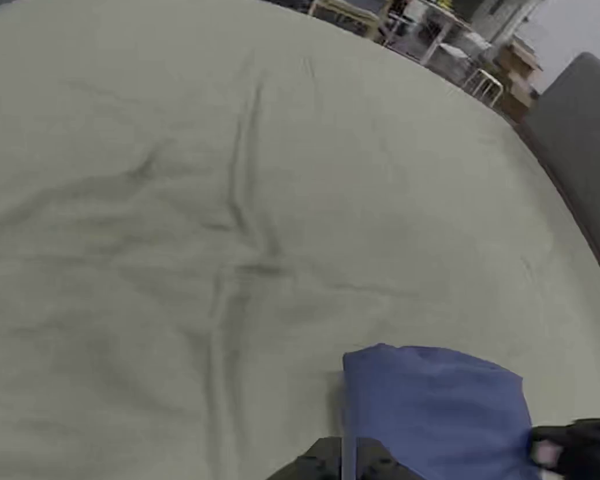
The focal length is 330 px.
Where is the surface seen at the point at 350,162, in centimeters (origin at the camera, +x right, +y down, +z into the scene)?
(6.8, -11.0, 45.2)

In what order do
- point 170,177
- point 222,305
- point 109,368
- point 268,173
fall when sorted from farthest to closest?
point 268,173 → point 170,177 → point 222,305 → point 109,368

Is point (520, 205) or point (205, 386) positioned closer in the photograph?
point (205, 386)

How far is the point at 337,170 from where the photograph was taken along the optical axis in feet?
1.400

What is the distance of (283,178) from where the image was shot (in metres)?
0.378

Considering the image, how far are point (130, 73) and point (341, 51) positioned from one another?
593 millimetres

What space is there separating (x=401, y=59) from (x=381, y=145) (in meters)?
0.762

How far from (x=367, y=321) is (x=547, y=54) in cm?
757.8

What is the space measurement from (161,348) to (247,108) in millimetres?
354

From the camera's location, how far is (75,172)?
0.943 feet

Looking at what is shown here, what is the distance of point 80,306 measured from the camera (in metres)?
0.213

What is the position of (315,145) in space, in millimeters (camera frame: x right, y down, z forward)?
(18, -130, 447)

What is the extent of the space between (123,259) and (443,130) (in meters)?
0.713

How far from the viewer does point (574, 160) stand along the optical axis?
88.1 cm

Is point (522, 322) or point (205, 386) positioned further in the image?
point (522, 322)

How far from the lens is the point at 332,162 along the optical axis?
437 mm

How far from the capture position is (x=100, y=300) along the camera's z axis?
0.221 metres

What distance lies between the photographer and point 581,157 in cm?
85.5

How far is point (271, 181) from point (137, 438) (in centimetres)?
28.2

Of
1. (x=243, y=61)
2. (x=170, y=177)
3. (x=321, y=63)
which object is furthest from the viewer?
(x=321, y=63)

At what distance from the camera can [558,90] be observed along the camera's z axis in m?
0.997

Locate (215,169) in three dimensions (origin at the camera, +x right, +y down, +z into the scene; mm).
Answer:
(-92, -78, 350)
